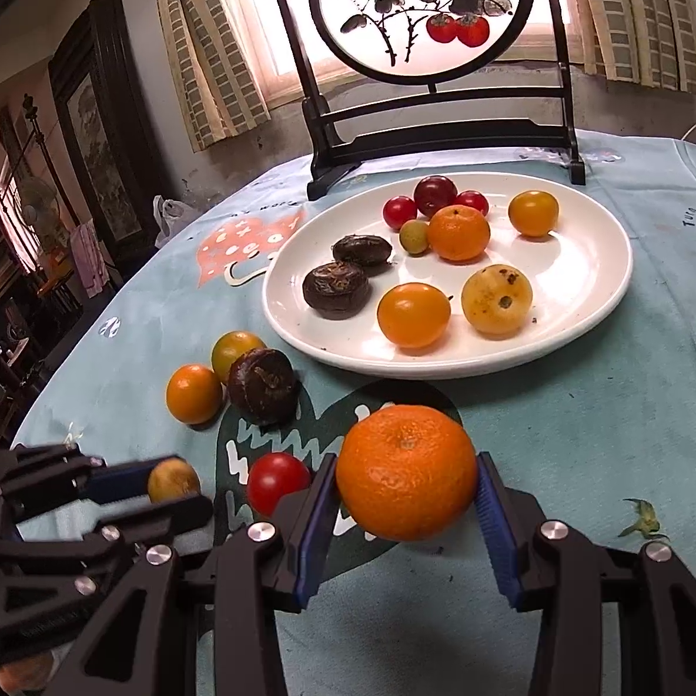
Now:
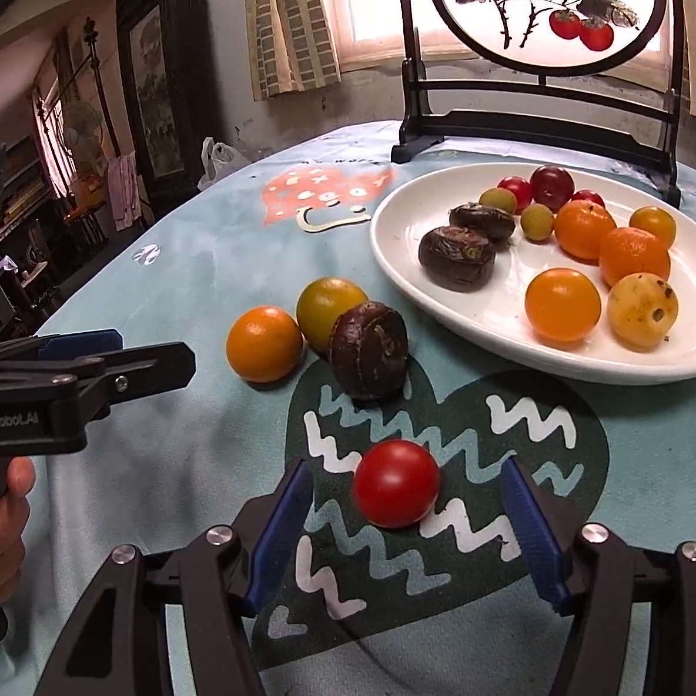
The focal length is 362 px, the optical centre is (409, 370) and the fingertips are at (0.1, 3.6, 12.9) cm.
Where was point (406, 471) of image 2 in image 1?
[277, 476]
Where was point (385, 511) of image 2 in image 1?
[267, 508]
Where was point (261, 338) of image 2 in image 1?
[188, 390]
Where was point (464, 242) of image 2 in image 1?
[333, 277]
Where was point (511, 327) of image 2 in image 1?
[378, 343]
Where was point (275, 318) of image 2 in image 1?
[196, 372]
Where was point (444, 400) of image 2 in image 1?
[321, 416]
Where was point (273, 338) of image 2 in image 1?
[195, 388]
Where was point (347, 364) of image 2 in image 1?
[239, 401]
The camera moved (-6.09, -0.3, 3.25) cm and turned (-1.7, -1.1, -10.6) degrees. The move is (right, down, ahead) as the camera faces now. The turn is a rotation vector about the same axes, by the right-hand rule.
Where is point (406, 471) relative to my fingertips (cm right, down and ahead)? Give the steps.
Same point in image 1: (277, 476)
Lens distortion: too large to triangulate
Depth by eye: about 11.3 cm
Right of the camera = (x - centre x) * depth / focal length = (406 - 409) * 11.3 / 362 = -0.1 cm
Down from the camera = (y - centre y) * depth / focal length = (471 - 370) * 11.3 / 362 = 3.2 cm
Offset = (right, down, depth) - fingertips = (-0.1, 3.2, 11.3) - (0.1, 3.6, 12.9) = (-0.2, -0.4, -1.6) cm
Between the fingers? yes
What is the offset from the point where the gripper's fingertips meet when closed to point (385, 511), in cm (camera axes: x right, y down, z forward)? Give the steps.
Same point in image 1: (267, 508)
Lens distortion: too large to triangulate
Depth by eye: about 11.0 cm
Right of the camera: about -0.8 cm
Down from the camera: about 4.5 cm
Offset = (right, down, depth) - fingertips = (-0.8, 4.5, 11.0) - (0.1, 3.6, 12.9) = (-0.9, 0.9, -1.9) cm
Between the fingers? yes
